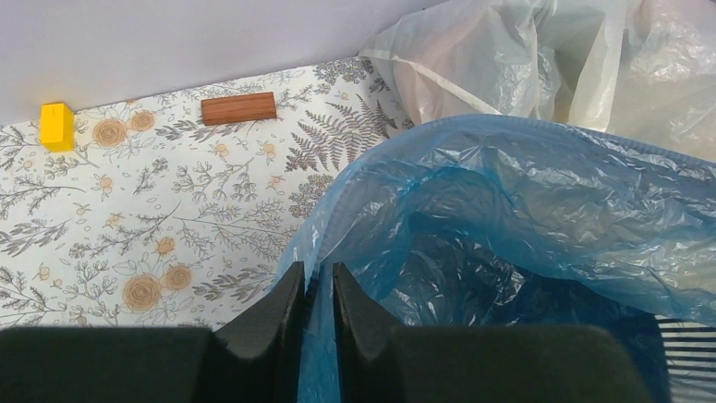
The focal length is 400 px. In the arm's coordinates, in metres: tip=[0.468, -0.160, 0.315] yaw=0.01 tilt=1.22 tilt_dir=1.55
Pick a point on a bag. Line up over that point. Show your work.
Bag: pixel (594, 59)
Where the gripper would land: (320, 265)
Gap right in the picture ≈ 0.241 m
Gap up in the picture ≈ 0.209 m
Picture right, in the arm's axes = (cos(yaw), sin(yaw)) = (cos(0.01), sin(0.01)) = (1.000, 0.010)
Picture up, in the arm's axes = (-sin(yaw), cos(yaw)) = (-0.010, 1.000)
Move = gap right × picture right + gap up × picture up = 0.241 × (1.000, 0.010) + 0.209 × (-0.010, 1.000) = (0.239, 0.211) m
Target = tip + move = (0.468, -0.160) + (0.239, 0.211) = (0.707, 0.051) m
Length of the move = √(0.239² + 0.211²) = 0.319 m
Lined up before moving (within 0.02 m)? 0.319 ≥ 0.02, so no
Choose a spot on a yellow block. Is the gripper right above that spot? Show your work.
Yellow block: pixel (55, 123)
Where the gripper would land: (320, 265)
Gap right in the picture ≈ -0.287 m
Gap up in the picture ≈ 0.217 m
Picture right, in the arm's axes = (cos(yaw), sin(yaw)) = (cos(0.01), sin(0.01)) = (1.000, 0.010)
Picture up, in the arm's axes = (-sin(yaw), cos(yaw)) = (-0.010, 1.000)
Move = gap right × picture right + gap up × picture up = -0.287 × (1.000, 0.010) + 0.217 × (-0.010, 1.000) = (-0.289, 0.214) m
Target = tip + move = (0.468, -0.160) + (-0.289, 0.214) = (0.179, 0.054) m
Length of the move = √((-0.289)² + 0.214²) = 0.360 m
Lined up (within 0.02 m)? 0.360 ≥ 0.02, so no
